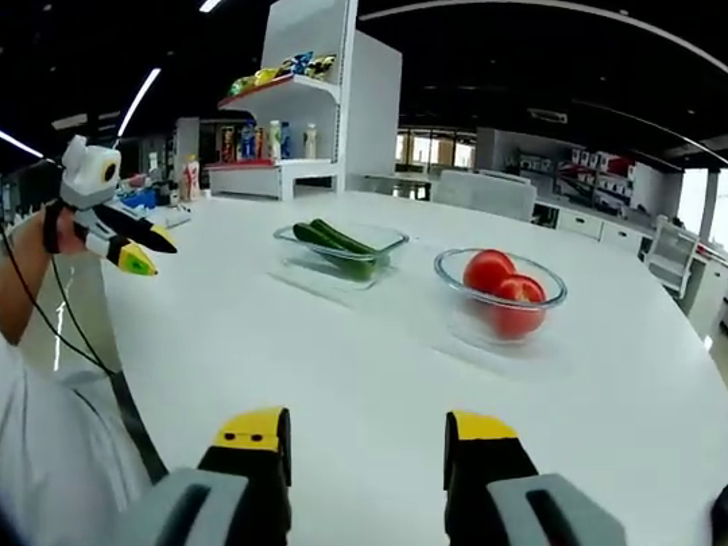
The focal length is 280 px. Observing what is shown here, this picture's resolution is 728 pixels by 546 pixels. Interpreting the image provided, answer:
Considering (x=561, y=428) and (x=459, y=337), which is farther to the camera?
(x=459, y=337)

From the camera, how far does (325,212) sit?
0.894 meters

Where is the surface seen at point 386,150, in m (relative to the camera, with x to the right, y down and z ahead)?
(0.267, -1.508, 3.242)

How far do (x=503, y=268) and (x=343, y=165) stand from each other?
114.8cm

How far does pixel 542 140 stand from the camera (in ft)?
15.379

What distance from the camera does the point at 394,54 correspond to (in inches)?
111.61

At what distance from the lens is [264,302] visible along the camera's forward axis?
35.3cm

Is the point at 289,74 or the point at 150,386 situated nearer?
the point at 150,386

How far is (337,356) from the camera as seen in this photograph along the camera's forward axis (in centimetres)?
26.4

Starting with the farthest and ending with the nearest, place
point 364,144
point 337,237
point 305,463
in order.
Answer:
point 364,144 > point 337,237 > point 305,463

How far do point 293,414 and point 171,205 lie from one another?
4.097 feet

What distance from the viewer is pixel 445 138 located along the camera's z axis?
528.0 centimetres

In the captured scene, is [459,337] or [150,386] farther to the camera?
[459,337]

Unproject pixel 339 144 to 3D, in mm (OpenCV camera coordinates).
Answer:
(-120, -603, 1234)

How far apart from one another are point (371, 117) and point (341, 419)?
3.270 m

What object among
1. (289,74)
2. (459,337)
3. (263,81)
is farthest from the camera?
(263,81)

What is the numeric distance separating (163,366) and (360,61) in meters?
3.294

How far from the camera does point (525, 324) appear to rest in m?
0.262

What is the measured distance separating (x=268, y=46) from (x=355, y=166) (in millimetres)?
1724

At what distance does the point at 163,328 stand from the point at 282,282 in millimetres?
189

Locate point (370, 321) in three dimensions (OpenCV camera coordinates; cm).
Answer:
(0.7, 5.6, 32.3)

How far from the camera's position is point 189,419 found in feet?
0.564

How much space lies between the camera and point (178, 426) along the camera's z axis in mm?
163
